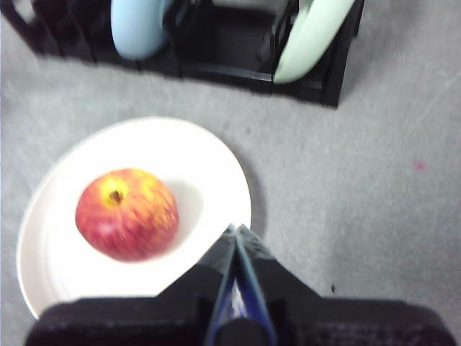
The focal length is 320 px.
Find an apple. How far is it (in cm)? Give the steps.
Pixel: (127, 219)
Endpoints: (94, 181), (164, 251)
Size in pixels = √((164 − 94)² + (251 − 181)²) = 99 px
Real size ≈ 7.5 cm
Depth = focal length × real size / size in pixels = 320 × 7.5 / 99 = 24.2 cm
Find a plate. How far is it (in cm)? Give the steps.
Pixel: (61, 269)
Endpoints: (21, 290), (222, 142)
Size in pixels = √((222 − 21)² + (290 − 142)²) = 250 px
Real size ≈ 20.3 cm
Depth = focal length × real size / size in pixels = 320 × 20.3 / 250 = 26.0 cm
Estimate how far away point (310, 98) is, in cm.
33.2
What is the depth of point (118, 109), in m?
0.372
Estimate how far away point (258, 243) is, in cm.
11.1
